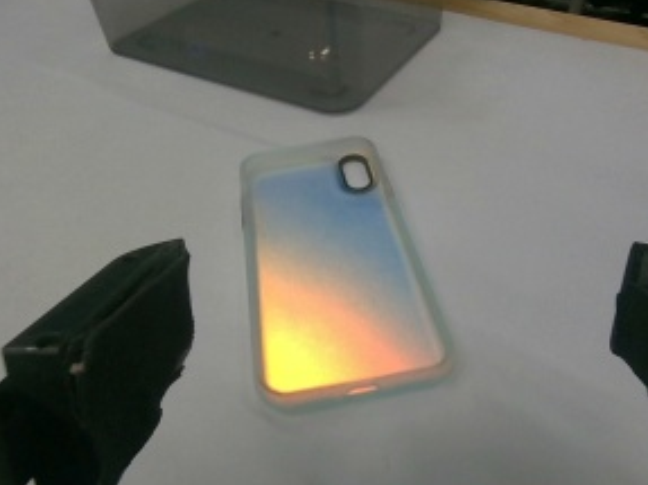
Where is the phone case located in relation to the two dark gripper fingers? The phone case lies between the two dark gripper fingers.
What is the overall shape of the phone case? A rectangle with rounded corners
Which is farther from the spot the photo was taken from, the point at (294, 104) or the phone case at (344, 274)? That would be the point at (294, 104).
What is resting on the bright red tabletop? The tabletop is not red but whitish-grey, and a phone case is resting on it.
Not the pixel distance, the real one: how far is the point at (538, 16) from the phone case at (344, 274) in metres? Round it. Just about 0.37 m.
What is the depth value of the point at (213, 174) in metres? Round it. The point at (213, 174) sits about 0.27 m away.
